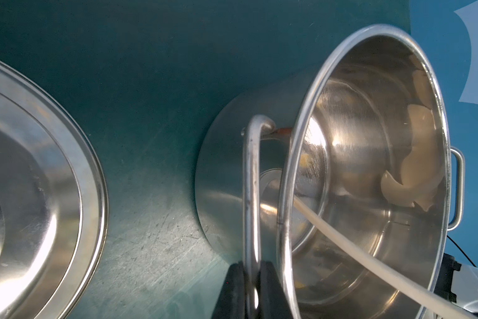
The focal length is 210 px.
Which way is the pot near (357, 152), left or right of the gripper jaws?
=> Right.
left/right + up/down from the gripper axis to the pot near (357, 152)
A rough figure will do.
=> 6 in right, then 3 in down.
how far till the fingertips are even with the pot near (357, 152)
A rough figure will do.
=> About 8 in.
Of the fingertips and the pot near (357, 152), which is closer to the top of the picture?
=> The pot near (357, 152).
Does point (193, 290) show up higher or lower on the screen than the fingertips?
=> Lower.
